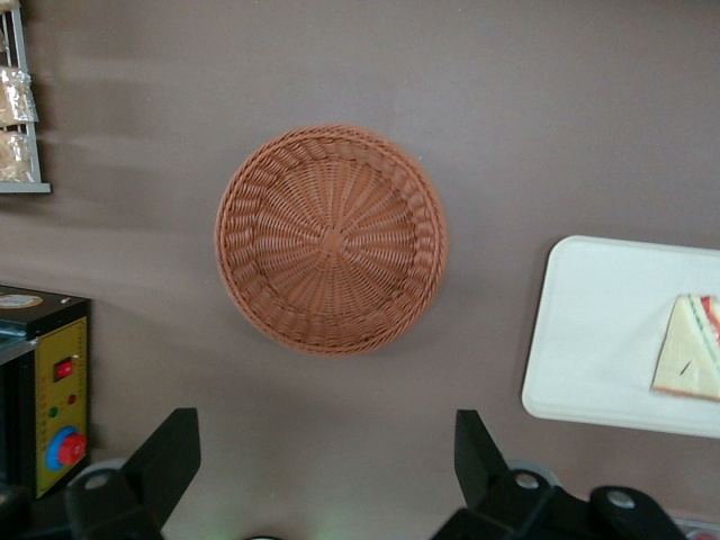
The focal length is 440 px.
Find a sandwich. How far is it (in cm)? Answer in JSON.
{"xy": [689, 362], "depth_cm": 56.3}
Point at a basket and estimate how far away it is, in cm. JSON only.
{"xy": [329, 239], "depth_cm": 58.7}
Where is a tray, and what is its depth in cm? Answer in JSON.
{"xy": [596, 339], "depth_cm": 60.8}
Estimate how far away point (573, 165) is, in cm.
56.6
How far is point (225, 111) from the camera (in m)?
0.573
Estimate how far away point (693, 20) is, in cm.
52.5
